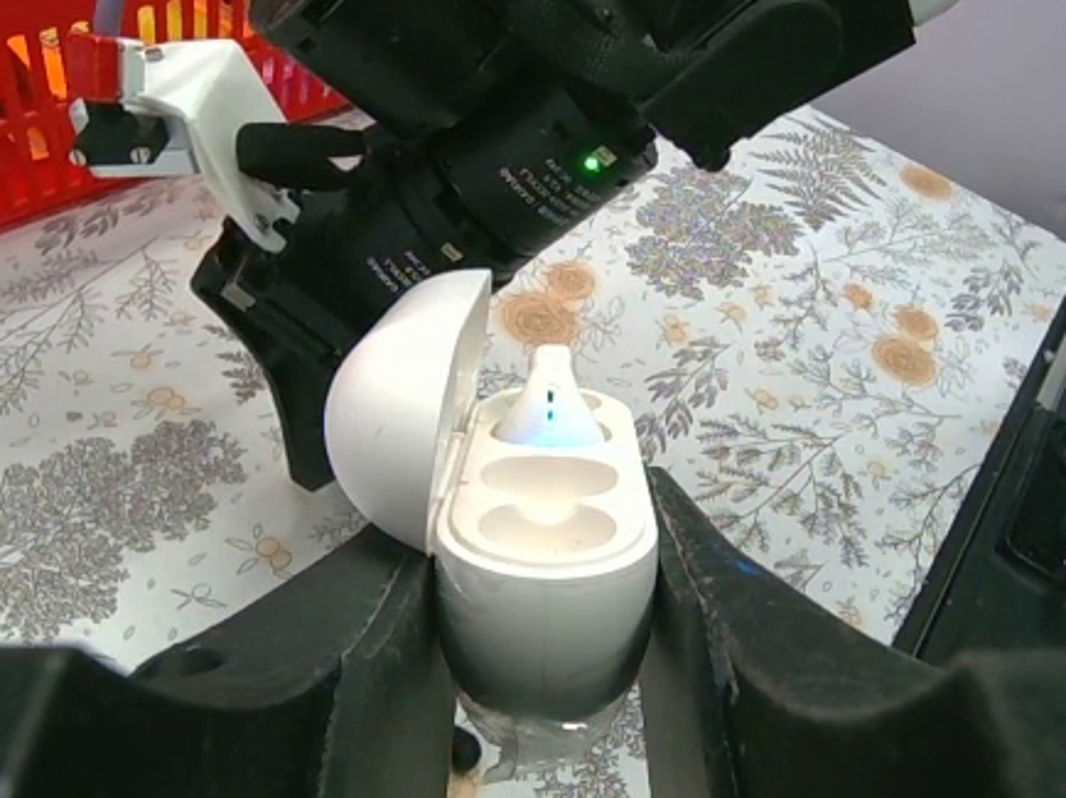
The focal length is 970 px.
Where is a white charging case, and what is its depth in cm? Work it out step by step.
Position in the image: (541, 536)
Edge pixels: (398, 302), (626, 686)
Span in pixels = sqrt((626 - 398)**2 + (686 - 302)**2) = 447 px
Real span ~ 5.1 cm
Distance = focal length * real span / span in pixels = 970 * 5.1 / 447 = 11.1 cm
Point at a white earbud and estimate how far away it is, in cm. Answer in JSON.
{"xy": [546, 418], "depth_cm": 12.7}
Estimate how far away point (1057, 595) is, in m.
0.469
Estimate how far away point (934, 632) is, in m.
0.437
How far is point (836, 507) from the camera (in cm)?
47.7
